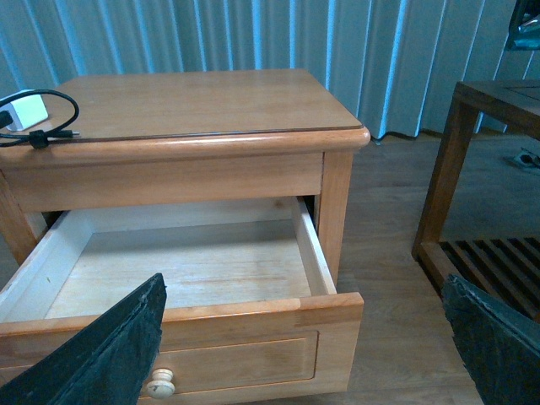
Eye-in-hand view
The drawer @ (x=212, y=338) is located 223 millimeters from the end effector's fingertips.
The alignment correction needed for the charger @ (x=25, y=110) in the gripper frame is 295 millimeters to the left and 28 millimeters down.
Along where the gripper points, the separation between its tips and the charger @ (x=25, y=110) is 315 millimeters.
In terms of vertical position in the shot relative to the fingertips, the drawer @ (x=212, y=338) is further down.
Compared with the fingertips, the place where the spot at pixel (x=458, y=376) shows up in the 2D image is lower.
